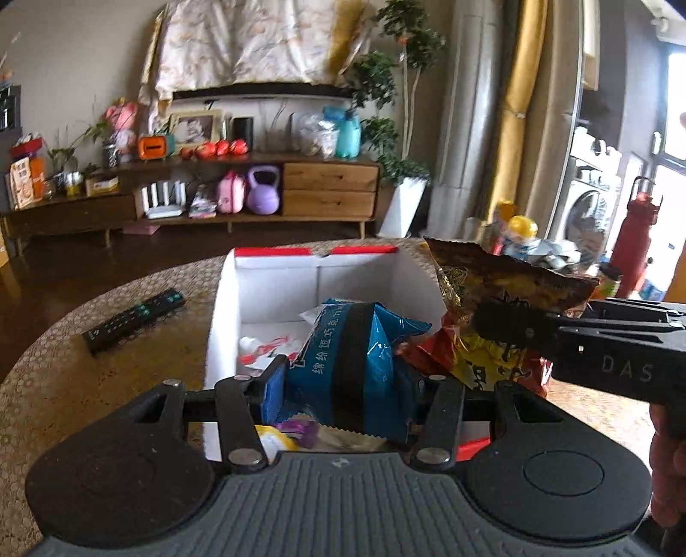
Which is nearer in depth, the black remote control at (133, 319) or the blue snack bag at (356, 356)? -> the blue snack bag
Tell me the distance from the viewpoint to the potted tree at (407, 56). [feet] -> 4.6 ft
How far is the potted tree at (407, 56) located from the long wooden sideboard at (215, 189)? [feet] -> 4.3 ft
How far away does the purple kettlebell at (264, 191) sit from the point where this was shot? [feet] -> 5.2 ft
Work out which of the spot at pixel (347, 334) and the spot at pixel (72, 241) is closer to the camera. -> the spot at pixel (347, 334)
